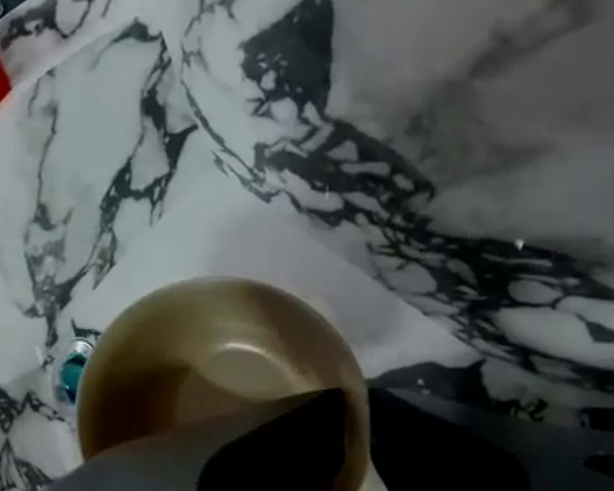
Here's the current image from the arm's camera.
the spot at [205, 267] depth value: 6.9 inches
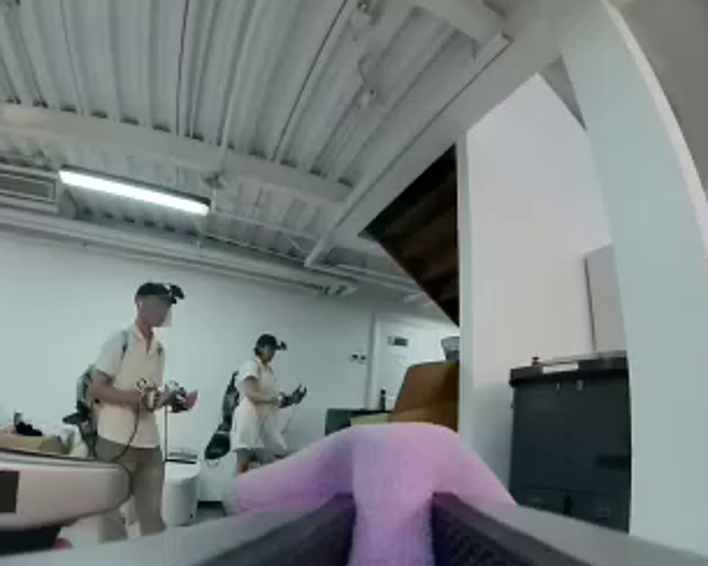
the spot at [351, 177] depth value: 109.9 inches
